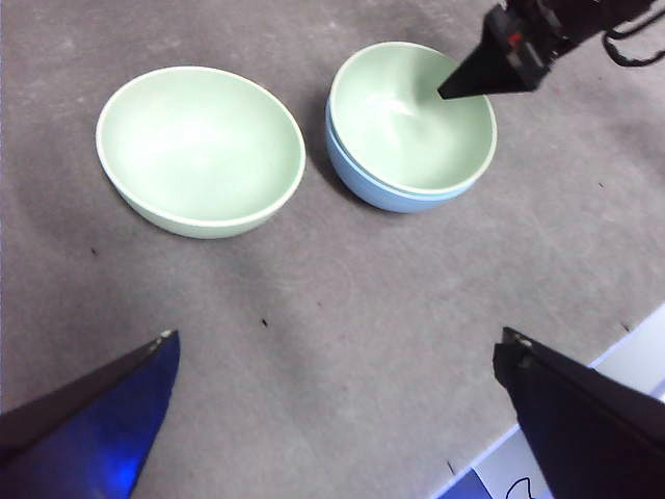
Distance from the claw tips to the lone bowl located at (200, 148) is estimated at 11.4 inches.
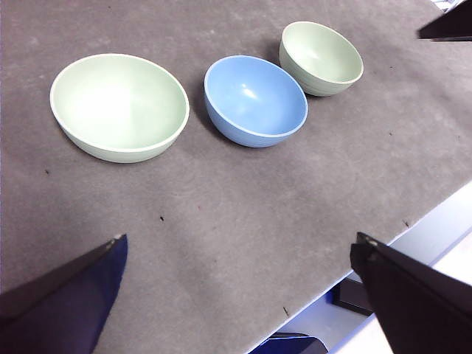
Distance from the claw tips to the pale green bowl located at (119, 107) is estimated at 12.9 inches.
